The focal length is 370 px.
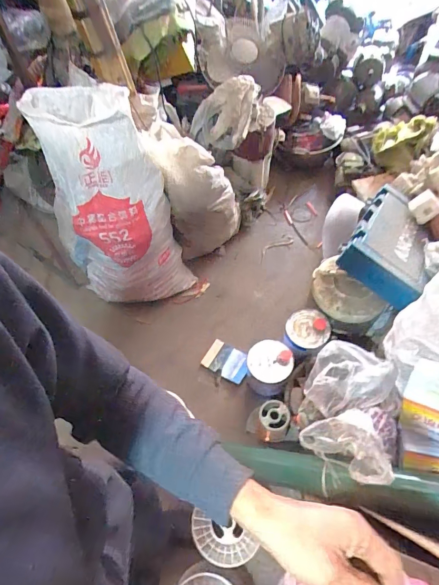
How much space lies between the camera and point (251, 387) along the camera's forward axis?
1497 millimetres

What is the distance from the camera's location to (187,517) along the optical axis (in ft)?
4.113

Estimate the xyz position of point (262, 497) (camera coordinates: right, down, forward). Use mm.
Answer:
(41, 195, 353)

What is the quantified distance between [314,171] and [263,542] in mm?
2103

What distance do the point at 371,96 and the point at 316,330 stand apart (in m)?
1.749

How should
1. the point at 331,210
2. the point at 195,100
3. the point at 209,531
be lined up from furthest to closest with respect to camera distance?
the point at 195,100 → the point at 331,210 → the point at 209,531

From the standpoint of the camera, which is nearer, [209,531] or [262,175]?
[209,531]

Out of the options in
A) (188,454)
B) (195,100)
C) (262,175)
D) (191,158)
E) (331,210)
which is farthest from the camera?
(195,100)

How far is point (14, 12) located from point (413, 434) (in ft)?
7.212

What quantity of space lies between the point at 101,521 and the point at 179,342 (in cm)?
125.1

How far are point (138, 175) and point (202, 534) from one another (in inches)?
46.13

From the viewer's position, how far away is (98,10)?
4.338ft

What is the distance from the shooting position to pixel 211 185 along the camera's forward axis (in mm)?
1557

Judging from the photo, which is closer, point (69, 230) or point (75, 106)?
point (75, 106)

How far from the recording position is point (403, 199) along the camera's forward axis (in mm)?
1560

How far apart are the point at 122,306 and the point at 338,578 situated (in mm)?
1614

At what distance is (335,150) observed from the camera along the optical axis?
2049 millimetres

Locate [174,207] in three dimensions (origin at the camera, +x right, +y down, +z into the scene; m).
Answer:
(-0.209, -0.396, 1.724)

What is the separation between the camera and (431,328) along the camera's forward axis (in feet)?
3.321

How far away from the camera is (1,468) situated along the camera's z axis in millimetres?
258

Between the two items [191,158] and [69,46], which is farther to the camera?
[69,46]

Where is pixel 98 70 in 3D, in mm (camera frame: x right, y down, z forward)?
(-503, -920, 1543)

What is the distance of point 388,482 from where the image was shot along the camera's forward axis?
889 millimetres
